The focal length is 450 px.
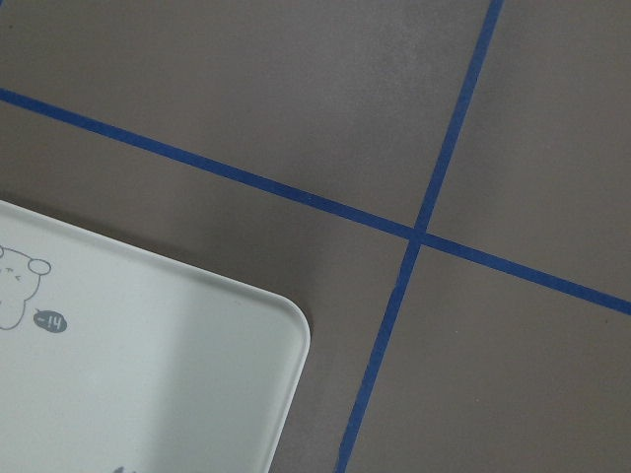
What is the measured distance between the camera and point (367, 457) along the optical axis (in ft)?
1.179

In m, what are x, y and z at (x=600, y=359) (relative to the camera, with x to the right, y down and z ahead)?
(0.227, 0.099, 0.361)

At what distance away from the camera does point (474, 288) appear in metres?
0.366

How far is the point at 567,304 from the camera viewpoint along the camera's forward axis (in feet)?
1.195

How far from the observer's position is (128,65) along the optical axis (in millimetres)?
381

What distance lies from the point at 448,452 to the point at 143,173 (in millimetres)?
333

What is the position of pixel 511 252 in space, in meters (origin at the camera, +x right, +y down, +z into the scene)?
(0.158, 0.014, 0.367)

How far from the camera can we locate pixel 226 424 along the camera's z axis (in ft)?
1.183

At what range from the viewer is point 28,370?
14.38 inches

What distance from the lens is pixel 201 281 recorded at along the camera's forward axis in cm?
36.7

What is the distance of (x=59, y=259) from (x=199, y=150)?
0.144m

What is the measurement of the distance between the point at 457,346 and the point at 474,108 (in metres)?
0.194

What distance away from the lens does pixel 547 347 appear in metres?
0.362

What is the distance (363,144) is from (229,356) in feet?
0.666

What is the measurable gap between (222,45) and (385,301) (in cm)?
25.1

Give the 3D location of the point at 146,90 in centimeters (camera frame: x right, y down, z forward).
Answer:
(-14.1, -12.1, 38.0)

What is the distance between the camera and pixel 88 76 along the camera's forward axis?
0.381 metres

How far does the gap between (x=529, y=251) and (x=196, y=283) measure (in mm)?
270

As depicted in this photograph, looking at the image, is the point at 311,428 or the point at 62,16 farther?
the point at 62,16
